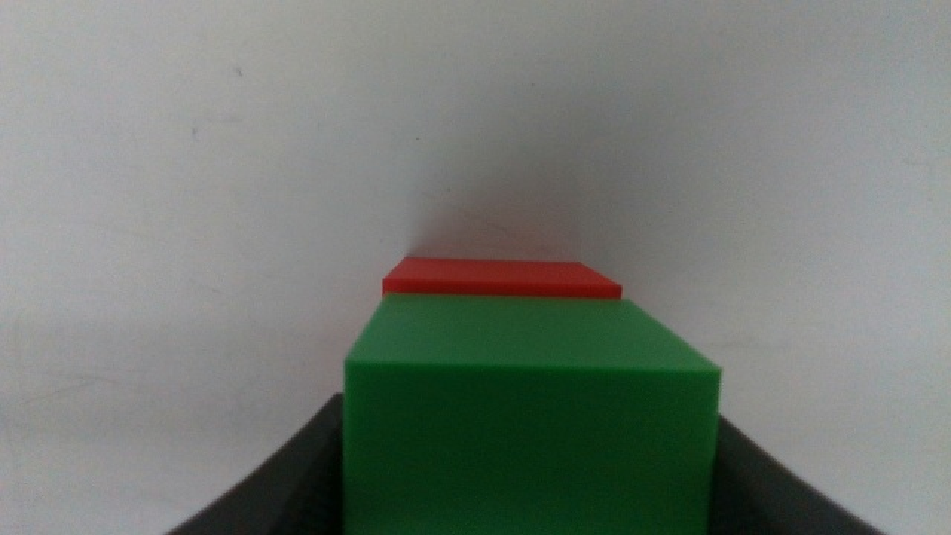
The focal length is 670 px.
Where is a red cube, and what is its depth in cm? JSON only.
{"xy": [502, 278], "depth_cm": 16.9}
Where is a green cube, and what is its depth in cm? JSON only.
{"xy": [531, 431], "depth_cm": 10.6}
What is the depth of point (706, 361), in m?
0.112
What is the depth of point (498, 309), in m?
0.148
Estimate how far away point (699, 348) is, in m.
0.193
